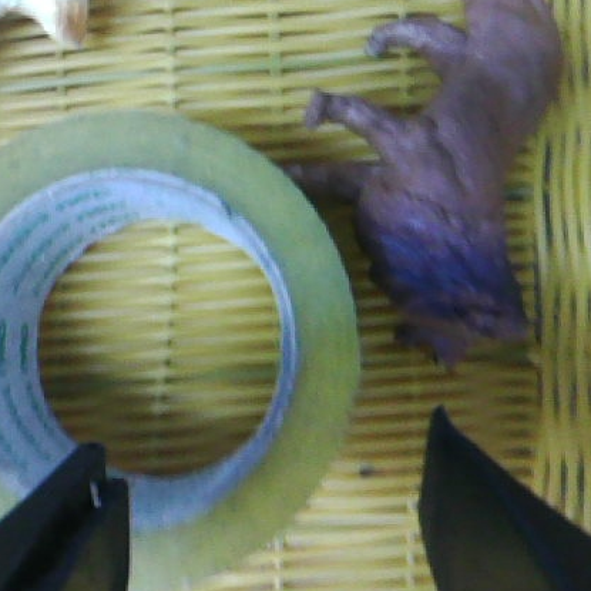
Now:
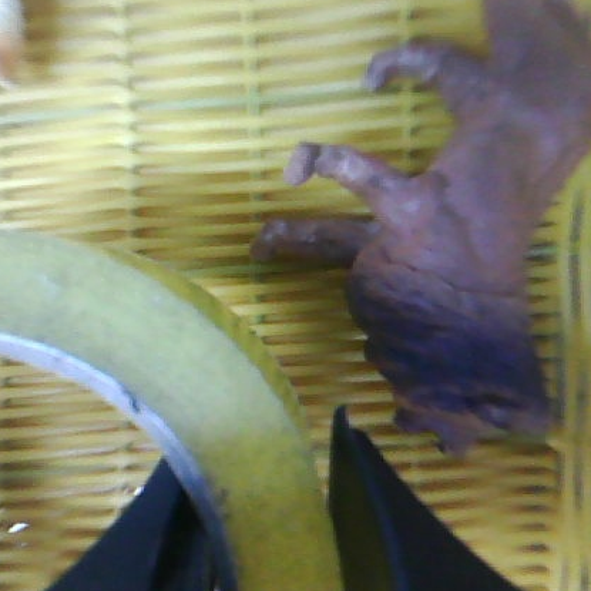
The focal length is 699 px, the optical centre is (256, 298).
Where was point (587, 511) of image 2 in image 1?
[564, 413]
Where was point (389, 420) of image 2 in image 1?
[389, 339]
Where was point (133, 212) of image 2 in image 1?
hidden
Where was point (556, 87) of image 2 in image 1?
[527, 47]
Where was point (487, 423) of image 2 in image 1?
[473, 330]
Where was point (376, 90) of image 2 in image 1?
[377, 56]
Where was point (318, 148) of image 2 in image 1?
[330, 98]
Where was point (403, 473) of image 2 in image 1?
[406, 385]
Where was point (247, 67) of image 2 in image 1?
[271, 38]
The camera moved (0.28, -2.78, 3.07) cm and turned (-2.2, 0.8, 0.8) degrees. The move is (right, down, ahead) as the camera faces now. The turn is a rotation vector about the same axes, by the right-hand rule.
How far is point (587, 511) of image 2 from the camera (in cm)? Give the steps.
Match in image 1: (564, 413)
Lens distortion: small
With the camera's turn undone = (564, 413) rotated by (2.2, -0.8, -0.8) degrees = (552, 381)
Parallax in y = 381 - 511 = -130 px
Pixels from centre = 381 - 298 = 83 px
Depth = (focal length * move down - pixels from centre * move ahead) / parallax = (699 * (-2.78) - 83 * 3.07) / (-130) = (-1943.22 - 254.81) / (-130) = -2198.03 / (-130) = 16.9 cm
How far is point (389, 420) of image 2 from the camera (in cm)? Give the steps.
Match in image 1: (389, 339)
Lens distortion: small
With the camera's turn undone = (389, 339) rotated by (2.2, -0.8, -0.8) degrees = (379, 310)
Parallax in y = 310 - 420 = -110 px
Pixels from centre = 310 - 298 = 12 px
Depth = (focal length * move down - pixels from centre * move ahead) / parallax = (699 * (-2.78) - 12 * 3.07) / (-110) = (-1943.22 - 36.84) / (-110) = -1980.06 / (-110) = 18.0 cm
